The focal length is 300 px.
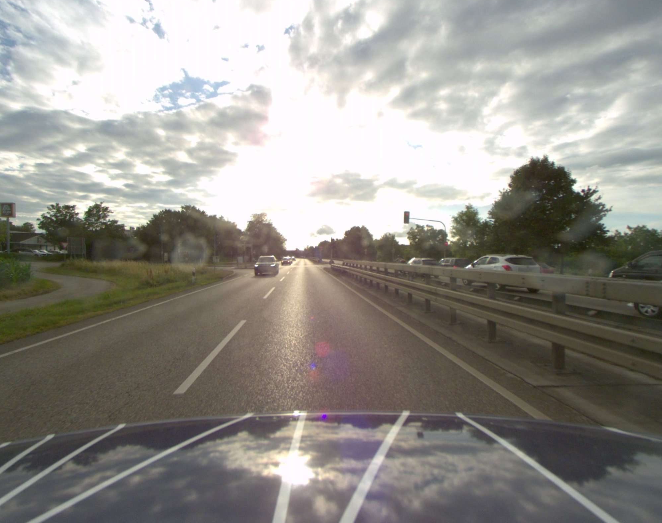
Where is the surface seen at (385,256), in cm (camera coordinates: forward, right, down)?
(7080, 1190, -97)

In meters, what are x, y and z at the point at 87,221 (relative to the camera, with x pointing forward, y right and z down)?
(58.68, -50.99, -8.32)

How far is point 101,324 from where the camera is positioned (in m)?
7.47

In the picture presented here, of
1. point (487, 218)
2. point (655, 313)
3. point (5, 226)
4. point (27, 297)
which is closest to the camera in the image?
point (655, 313)

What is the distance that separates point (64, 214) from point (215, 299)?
208 ft

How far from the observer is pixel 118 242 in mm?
69664

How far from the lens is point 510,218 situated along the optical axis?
30.5 m

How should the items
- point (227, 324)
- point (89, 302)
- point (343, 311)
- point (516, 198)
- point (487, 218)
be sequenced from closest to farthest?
point (227, 324), point (343, 311), point (89, 302), point (516, 198), point (487, 218)

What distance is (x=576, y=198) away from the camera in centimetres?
3067

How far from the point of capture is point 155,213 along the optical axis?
201ft

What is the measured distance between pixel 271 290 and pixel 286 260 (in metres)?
41.6

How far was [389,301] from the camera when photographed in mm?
10731

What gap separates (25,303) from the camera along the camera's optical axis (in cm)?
1254

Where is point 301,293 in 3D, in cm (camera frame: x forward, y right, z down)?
(1332, -141, 143)

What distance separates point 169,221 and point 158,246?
5396 millimetres

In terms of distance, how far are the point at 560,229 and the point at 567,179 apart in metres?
6.47

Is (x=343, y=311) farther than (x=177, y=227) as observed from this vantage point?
No

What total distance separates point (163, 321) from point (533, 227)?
109 ft

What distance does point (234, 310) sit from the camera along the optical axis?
9316 mm

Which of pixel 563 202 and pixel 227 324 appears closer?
pixel 227 324

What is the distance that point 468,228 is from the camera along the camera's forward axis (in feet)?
126

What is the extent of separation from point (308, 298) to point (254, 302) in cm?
207

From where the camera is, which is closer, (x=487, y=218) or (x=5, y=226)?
(x=487, y=218)
